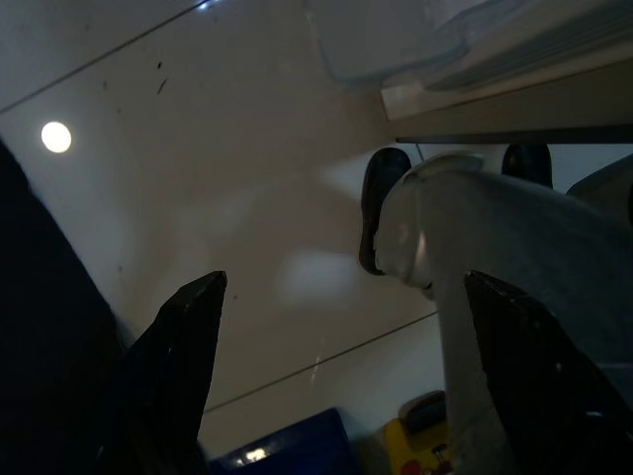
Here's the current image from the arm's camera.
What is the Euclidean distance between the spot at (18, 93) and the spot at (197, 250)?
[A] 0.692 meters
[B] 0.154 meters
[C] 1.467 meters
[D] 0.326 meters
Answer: D
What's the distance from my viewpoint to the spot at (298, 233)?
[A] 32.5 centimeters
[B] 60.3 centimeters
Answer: B
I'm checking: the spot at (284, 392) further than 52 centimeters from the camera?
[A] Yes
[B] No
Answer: A
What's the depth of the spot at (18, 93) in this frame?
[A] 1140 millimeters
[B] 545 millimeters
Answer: B
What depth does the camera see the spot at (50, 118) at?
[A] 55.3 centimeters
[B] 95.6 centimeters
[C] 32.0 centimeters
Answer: A
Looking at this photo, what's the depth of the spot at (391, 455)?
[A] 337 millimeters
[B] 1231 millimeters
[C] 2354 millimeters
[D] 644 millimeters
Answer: D
